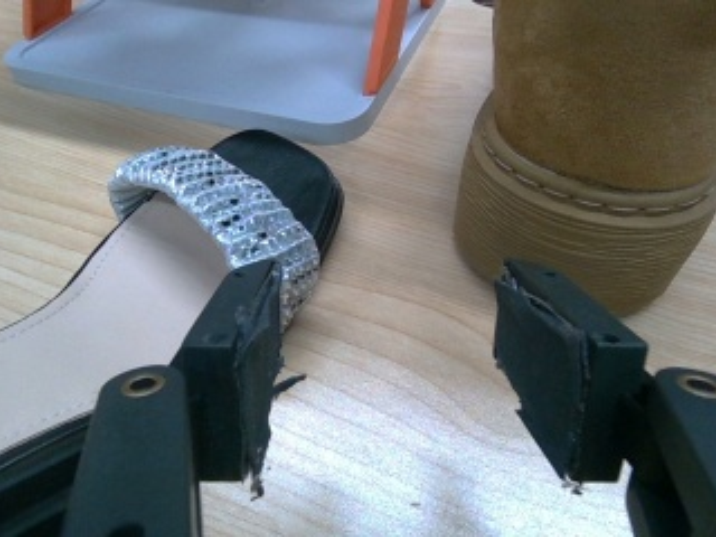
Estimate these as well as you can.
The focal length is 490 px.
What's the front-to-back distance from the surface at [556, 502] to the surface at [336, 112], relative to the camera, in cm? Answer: 10.4 cm.
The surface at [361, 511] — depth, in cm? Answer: 13.7 cm.
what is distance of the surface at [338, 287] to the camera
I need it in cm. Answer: 18.8 cm.
